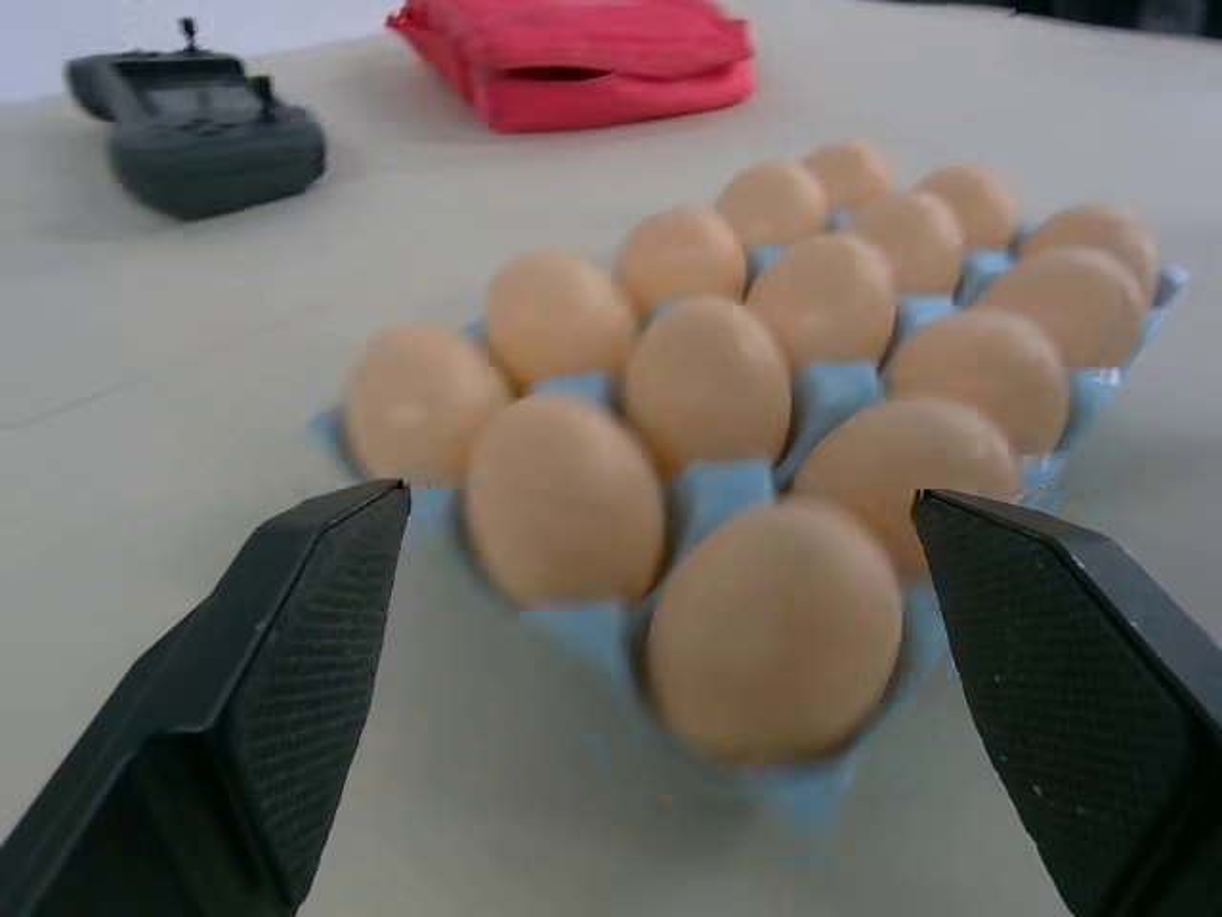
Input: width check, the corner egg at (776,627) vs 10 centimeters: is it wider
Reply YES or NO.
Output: NO.
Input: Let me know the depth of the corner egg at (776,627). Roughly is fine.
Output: Depth: 11 centimeters.
